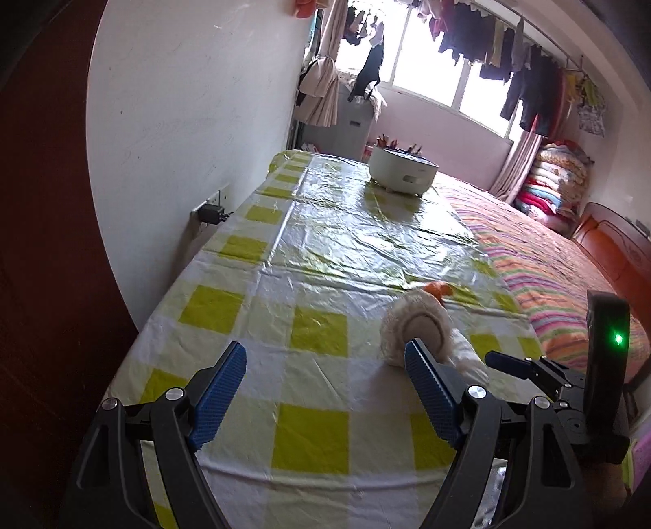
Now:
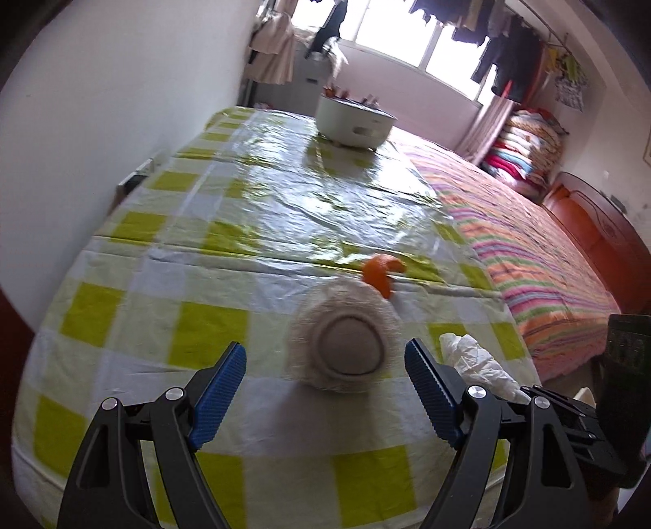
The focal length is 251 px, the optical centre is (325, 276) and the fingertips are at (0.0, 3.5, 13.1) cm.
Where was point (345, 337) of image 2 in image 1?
[420, 328]
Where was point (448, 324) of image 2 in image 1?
[483, 335]
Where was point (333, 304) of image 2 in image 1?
[411, 307]
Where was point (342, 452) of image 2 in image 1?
[416, 412]
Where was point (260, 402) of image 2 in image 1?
[359, 375]
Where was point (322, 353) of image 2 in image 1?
[405, 339]
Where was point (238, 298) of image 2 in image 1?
[337, 307]
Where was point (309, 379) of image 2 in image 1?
[395, 357]
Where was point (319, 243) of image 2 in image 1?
[388, 272]
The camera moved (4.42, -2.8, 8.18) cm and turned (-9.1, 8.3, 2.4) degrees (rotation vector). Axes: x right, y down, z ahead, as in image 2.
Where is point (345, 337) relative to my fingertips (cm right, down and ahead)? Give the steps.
Match in image 1: (420, 328)
Lens distortion: small
Without the rotation = (420, 328) rotated by (9.1, -8.3, -2.4) degrees = (380, 283)
Parallax in y = 283 - 337 = -54 px
Pixels from centre = 283 - 276 = 7 px
Depth = (focal length · move down - pixels from centre · move ahead) / parallax = (251 · (-2.8) - 7 · 8.18) / (-54) = (-702.8 - 57.26) / (-54) = -760.06 / (-54) = 14.1 cm
Right of the camera = (x - centre x) · depth / focal length = (345 - 325) · 14.1 / 251 = 1.1 cm
Down from the camera = (y - centre y) · depth / focal length = (337 - 276) · 14.1 / 251 = 3.4 cm
Offset = (right, down, depth) - fingertips = (1.1, 3.4, 14.1) - (0.0, 3.5, 13.1) = (1.1, -0.1, 1.0) cm
Is that point where the fingertips would close? maybe
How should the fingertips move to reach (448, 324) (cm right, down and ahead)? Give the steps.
Match in image 1: (483, 335)
Lens distortion: too large to triangulate
Depth ≈ 24.3 cm
Right of the camera ≈ 13.2 cm
Down from the camera ≈ 5.1 cm
Offset = (right, down, depth) - fingertips = (13.2, 5.1, 24.3) - (0.0, 3.5, 13.1) = (13.2, 1.6, 11.2) cm
Is that point where the fingertips would close? no
